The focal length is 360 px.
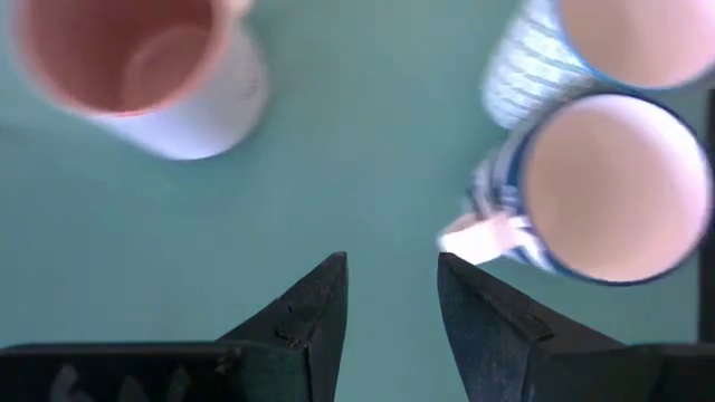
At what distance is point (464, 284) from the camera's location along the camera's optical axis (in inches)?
3.32

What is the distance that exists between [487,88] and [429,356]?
0.609 feet

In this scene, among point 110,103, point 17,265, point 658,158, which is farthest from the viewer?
point 17,265

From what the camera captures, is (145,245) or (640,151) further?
(145,245)

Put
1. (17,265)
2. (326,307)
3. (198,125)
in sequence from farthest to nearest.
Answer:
(17,265) > (198,125) > (326,307)

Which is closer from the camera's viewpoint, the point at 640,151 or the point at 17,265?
the point at 640,151

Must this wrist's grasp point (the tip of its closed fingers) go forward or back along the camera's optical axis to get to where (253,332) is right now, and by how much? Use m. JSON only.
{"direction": "back", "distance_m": 0.049}

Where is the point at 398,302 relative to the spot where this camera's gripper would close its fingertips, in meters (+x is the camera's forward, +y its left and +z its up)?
(0.133, -0.015, -0.046)

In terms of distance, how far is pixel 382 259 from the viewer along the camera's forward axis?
0.244 m

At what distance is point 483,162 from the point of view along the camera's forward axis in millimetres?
251

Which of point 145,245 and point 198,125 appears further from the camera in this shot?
point 145,245

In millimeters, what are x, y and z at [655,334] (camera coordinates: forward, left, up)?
(249, -205, -90)

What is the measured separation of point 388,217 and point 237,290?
0.366ft

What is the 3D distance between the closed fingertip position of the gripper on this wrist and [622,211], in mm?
116

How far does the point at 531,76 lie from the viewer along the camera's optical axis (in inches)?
7.43

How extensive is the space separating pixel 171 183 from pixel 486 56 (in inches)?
9.25

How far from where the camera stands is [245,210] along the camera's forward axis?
242 millimetres

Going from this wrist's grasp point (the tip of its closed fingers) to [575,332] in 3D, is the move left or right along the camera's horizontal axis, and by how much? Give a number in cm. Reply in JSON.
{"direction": "right", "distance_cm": 2.6}

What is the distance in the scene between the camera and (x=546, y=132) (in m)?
0.152

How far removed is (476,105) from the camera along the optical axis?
0.832ft

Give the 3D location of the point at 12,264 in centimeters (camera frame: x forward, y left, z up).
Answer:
(23.3, 22.6, -3.9)

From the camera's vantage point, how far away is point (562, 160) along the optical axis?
15.5 centimetres

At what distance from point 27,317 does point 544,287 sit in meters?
0.343

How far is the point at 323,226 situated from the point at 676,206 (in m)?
0.185

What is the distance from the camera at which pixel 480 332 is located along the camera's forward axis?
0.250 feet

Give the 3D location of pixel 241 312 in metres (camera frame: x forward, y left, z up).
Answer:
(0.238, 0.078, -0.071)

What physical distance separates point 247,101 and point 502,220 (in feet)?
0.514
